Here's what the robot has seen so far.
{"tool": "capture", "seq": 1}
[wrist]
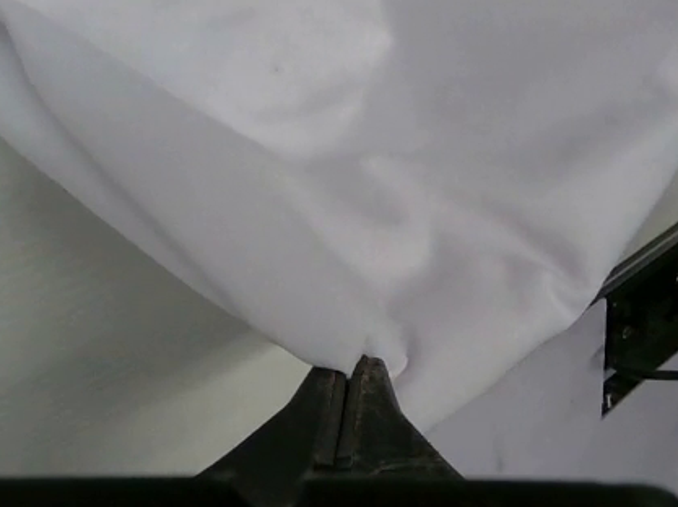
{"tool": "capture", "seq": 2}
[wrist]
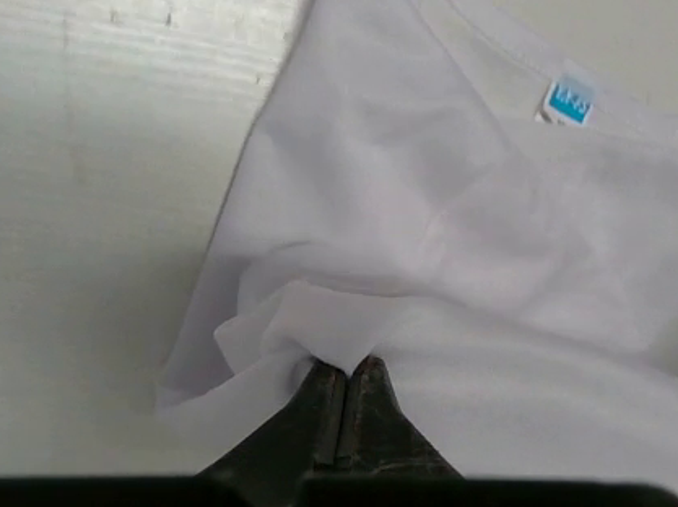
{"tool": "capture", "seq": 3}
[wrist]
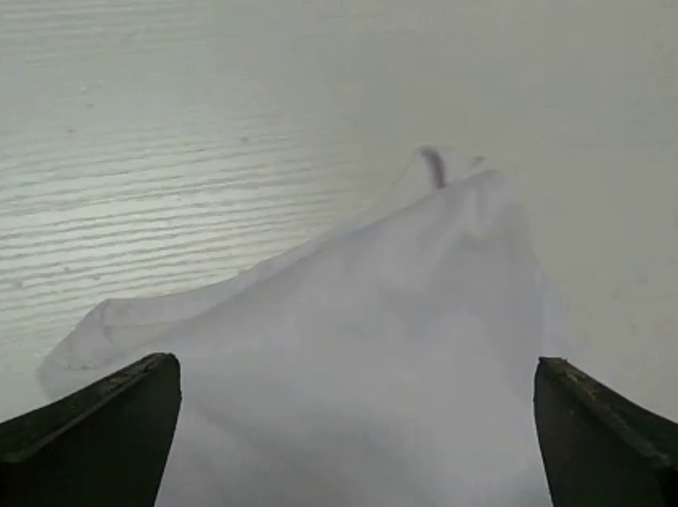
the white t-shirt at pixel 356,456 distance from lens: 29.7 cm.
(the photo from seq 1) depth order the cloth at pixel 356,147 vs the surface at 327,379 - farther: The cloth at pixel 356,147.
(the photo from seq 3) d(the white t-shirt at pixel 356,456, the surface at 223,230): 12.2 cm.
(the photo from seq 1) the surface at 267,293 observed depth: 16.5 cm.
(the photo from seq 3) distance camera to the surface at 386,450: 30.2 cm.
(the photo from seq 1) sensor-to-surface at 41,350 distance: 25.9 cm.
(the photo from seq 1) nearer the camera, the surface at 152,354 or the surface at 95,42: The surface at 95,42.
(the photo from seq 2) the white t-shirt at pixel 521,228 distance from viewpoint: 28.3 cm.
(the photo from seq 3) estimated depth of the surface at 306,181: 30.9 cm.
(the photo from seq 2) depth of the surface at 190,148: 23.8 cm.
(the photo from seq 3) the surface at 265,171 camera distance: 30.3 cm.
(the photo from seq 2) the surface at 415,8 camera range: 24.9 cm.
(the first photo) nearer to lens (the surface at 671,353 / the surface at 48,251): The surface at 48,251.
